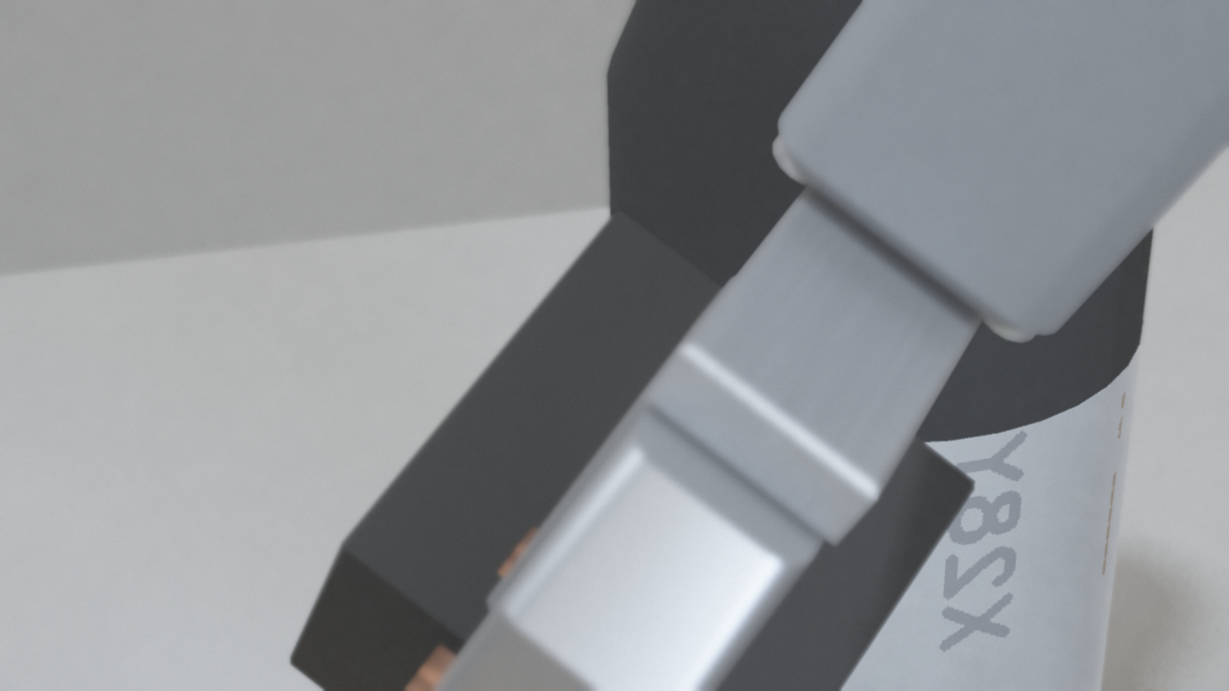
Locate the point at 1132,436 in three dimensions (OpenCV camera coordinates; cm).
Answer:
(13.2, 2.3, 56.1)

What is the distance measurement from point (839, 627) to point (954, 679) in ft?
0.39

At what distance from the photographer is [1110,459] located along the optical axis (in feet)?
1.00

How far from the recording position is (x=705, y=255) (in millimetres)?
283

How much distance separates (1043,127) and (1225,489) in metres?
0.42

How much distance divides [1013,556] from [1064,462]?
1.5 cm

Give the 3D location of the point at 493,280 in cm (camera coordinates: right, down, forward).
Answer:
(-3.5, -1.9, 63.9)

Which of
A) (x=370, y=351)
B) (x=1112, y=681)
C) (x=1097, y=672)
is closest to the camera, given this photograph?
(x=1097, y=672)

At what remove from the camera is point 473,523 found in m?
0.19

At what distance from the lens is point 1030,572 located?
0.30 meters

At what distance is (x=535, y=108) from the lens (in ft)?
9.67

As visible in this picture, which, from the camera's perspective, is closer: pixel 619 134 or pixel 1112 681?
pixel 619 134

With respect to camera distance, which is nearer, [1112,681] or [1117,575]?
[1112,681]

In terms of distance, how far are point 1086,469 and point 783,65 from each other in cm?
7.4

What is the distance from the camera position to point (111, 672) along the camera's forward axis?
48.6 centimetres

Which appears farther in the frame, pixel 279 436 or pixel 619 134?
pixel 279 436

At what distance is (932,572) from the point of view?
0.30m

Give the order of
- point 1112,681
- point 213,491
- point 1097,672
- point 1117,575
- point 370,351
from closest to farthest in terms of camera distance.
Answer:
1. point 1097,672
2. point 1112,681
3. point 1117,575
4. point 213,491
5. point 370,351

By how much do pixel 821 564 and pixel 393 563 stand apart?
0.04 meters

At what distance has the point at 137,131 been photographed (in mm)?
2910

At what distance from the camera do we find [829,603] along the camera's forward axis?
0.19 metres

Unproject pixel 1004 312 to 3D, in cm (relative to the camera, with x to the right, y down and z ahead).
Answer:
(2.7, -0.2, 15.0)
